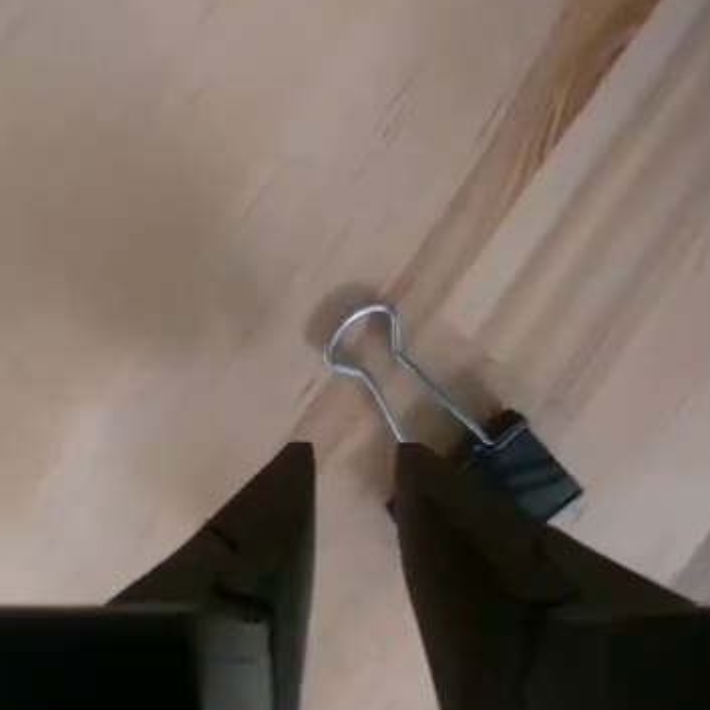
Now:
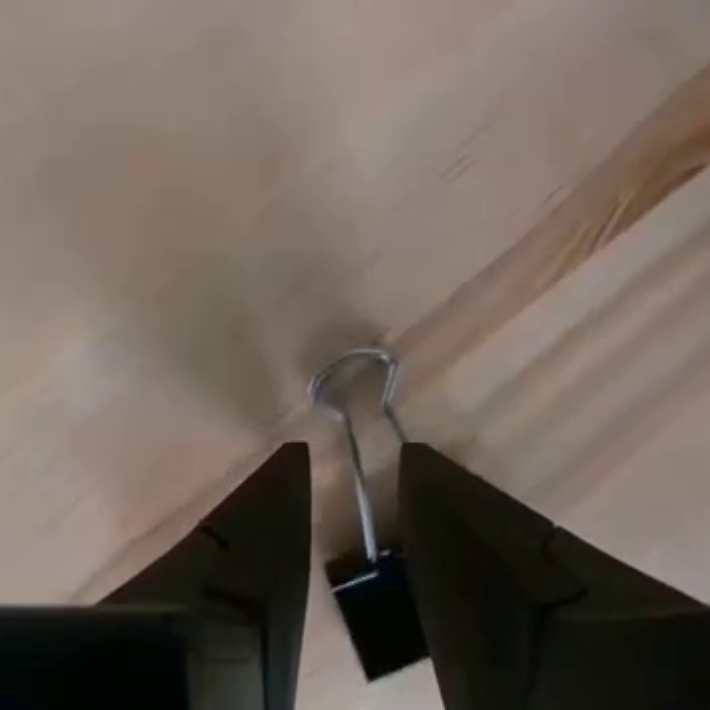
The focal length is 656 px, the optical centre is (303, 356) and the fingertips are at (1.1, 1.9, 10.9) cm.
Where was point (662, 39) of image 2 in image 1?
out of view
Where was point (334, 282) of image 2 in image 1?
[319, 259]
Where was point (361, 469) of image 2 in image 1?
[392, 410]
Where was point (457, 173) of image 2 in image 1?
[395, 131]
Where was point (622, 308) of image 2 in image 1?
[588, 197]
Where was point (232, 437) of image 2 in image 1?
[270, 418]
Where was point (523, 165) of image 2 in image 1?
[457, 101]
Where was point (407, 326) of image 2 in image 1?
[396, 276]
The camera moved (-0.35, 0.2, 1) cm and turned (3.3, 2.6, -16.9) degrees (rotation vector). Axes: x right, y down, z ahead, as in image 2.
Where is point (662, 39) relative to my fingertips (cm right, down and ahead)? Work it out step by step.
Same point in image 1: out of view, so can't triangulate
Depth ≈ 10.7 cm
Right of the camera = (x − centre x) × depth / focal length = (662 − 303) × 10.7 / 656 = 5.9 cm
Down from the camera = (y − centre y) × depth / focal length = (39 − 356) × 10.7 / 656 = -5.2 cm
From the fingertips = (right, down, depth) − fingertips = (5.9, -5.2, 10.7) − (1.1, 1.9, 10.9) = (4.8, -7.1, -0.2) cm
Would the fingertips close on that exact spot? no
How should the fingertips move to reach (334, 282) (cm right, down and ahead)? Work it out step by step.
Same point in image 1: (319, 259)
Lens distortion: small
Without the rotation = (319, 259) rotated by (-3.3, -2.6, 16.9) degrees = (311, 301)
Shift in x = 311 − 334 = -23 px
Pixels from centre = 311 − 303 = 8 px
Depth = (focal length × move right − pixels from centre × move ahead) / shift = (656 × (-0.35) − 8 × 1) / (-23) = (-229.6 − 8) / (-23) = -237.6 / (-23) = 10.3 cm
Right of the camera = (x − centre x) × depth / focal length = (334 − 303) × 10.3 / 656 = 0.5 cm
Down from the camera = (y − centre y) × depth / focal length = (282 − 356) × 10.3 / 656 = -1.2 cm
From the fingertips = (right, down, depth) − fingertips = (0.5, -1.2, 10.3) − (1.1, 1.9, 10.9) = (-0.6, -3.1, -0.6) cm
Would the fingertips close on that exact spot? no
